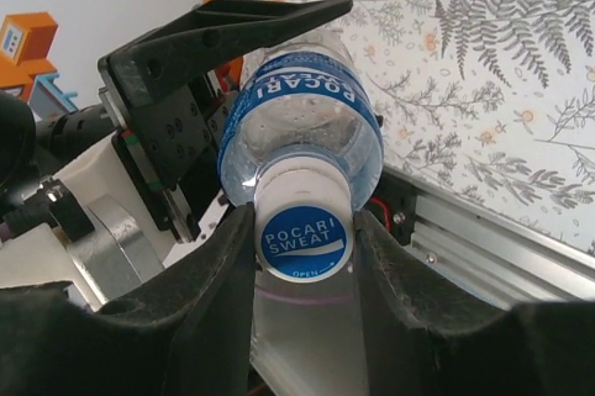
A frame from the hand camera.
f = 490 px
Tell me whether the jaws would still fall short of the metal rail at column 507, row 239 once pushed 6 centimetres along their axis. yes
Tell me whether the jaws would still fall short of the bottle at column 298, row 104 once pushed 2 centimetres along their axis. yes
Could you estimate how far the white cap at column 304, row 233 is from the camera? around 13.7 centimetres
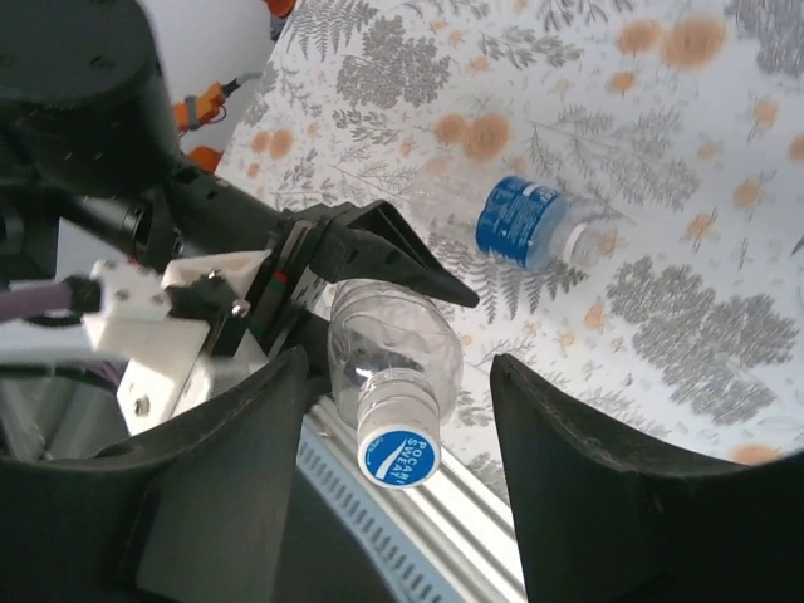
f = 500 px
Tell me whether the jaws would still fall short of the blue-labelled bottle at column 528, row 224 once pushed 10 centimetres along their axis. yes
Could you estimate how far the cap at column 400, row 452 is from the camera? around 17.3 centimetres
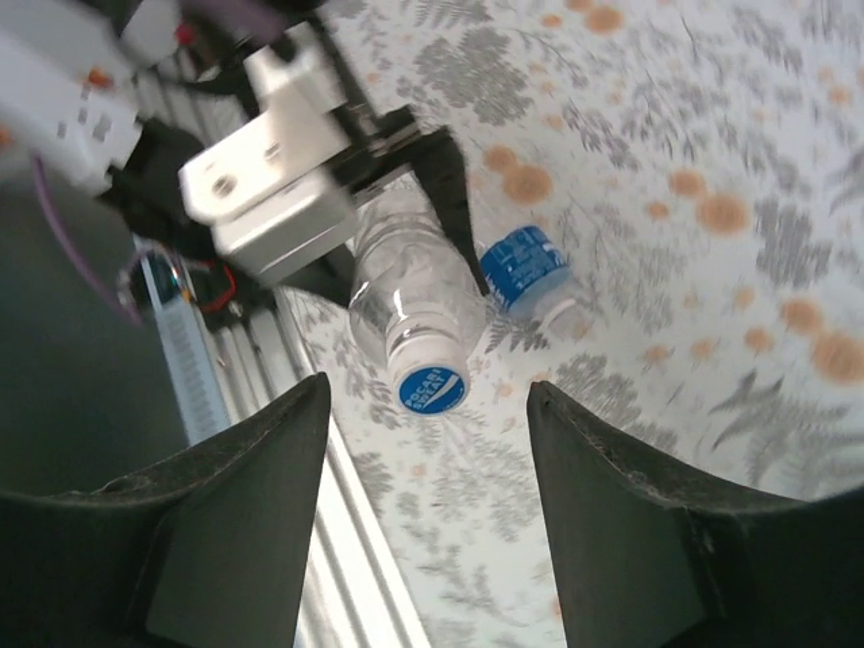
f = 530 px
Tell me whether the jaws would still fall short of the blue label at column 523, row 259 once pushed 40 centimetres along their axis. no
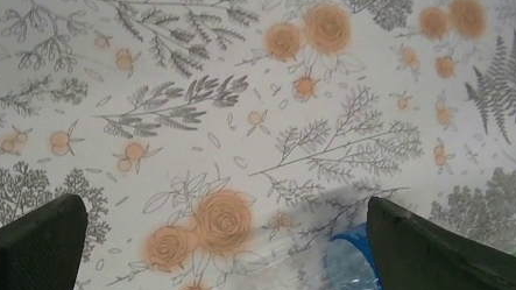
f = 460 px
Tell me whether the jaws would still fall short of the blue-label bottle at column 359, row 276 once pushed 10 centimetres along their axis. no
